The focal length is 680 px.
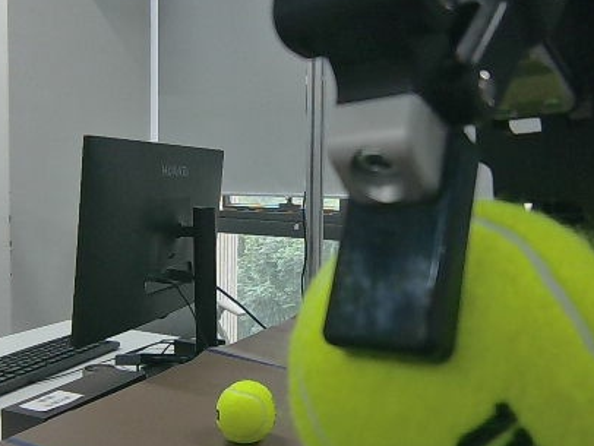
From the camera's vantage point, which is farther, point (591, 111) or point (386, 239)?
point (591, 111)

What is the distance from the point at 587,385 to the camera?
12.5 cm

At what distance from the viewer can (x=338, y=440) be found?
0.14 m

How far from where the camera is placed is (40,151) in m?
2.29

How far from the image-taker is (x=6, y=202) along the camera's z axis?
7.171 ft

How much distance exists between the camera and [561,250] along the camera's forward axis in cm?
13.2

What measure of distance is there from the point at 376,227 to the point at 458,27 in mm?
39

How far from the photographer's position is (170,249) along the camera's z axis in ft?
4.02

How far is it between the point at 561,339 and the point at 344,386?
0.04 m

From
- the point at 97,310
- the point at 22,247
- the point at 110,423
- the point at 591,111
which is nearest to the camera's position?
the point at 591,111

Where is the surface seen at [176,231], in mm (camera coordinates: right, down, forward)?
(-222, 16, 1242)

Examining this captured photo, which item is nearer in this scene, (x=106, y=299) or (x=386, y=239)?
(x=386, y=239)

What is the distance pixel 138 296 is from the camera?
3.703ft

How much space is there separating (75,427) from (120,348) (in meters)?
0.68

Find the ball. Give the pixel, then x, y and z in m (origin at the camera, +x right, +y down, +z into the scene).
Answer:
(474,432), at (0.032, 0.038, 0.124)

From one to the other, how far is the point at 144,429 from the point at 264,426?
145mm

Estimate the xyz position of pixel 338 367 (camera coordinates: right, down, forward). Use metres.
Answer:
(0.008, 0.028, 0.133)

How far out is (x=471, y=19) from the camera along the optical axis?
126mm
